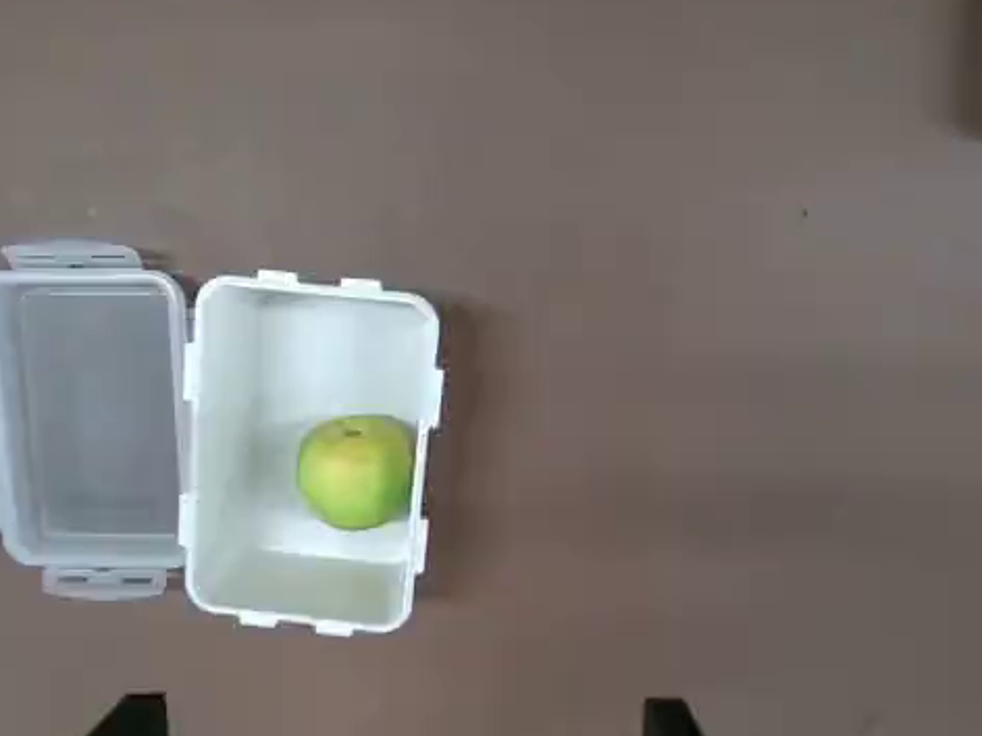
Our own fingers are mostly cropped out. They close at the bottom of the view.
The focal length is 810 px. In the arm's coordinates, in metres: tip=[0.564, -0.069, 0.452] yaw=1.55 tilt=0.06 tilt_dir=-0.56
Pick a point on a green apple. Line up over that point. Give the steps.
Green apple: pixel (356, 470)
Where the gripper would land: (469, 411)
Gap right in the image ≈ -0.068 m
Gap up in the image ≈ -0.023 m
Image right, in the arm's axes = (cos(yaw), sin(yaw)) = (cos(1.55), sin(1.55)) = (0.021, 1.000)
Image up, in the arm's axes = (-sin(yaw), cos(yaw)) = (-1.000, 0.021)
Move = gap right × image right + gap up × image up = -0.068 × (0.021, 1.000) + (-0.023) × (-1.000, 0.021) = (0.022, -0.068) m
Target = tip + move = (0.564, -0.069) + (0.022, -0.068) = (0.586, -0.137) m
Distance to move = √(0.022² + (-0.068)²) = 0.071 m
Lined up before moving (within 0.02 m)? 0.071 ≥ 0.02, so no
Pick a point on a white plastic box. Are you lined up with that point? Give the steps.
White plastic box: pixel (315, 587)
Where the gripper would land: (469, 411)
Gap right in the image ≈ -0.110 m
Gap up in the image ≈ -0.121 m
Image right, in the arm's axes = (cos(yaw), sin(yaw)) = (cos(1.55), sin(1.55)) = (0.021, 1.000)
Image up, in the arm's axes = (-sin(yaw), cos(yaw)) = (-1.000, 0.021)
Move = gap right × image right + gap up × image up = -0.110 × (0.021, 1.000) + (-0.121) × (-1.000, 0.021) = (0.119, -0.113) m
Target = tip + move = (0.564, -0.069) + (0.119, -0.113) = (0.683, -0.182) m
Distance to move = √(0.119² + (-0.113)²) = 0.164 m
Lined up (within 0.02 m)? 0.164 ≥ 0.02, so no
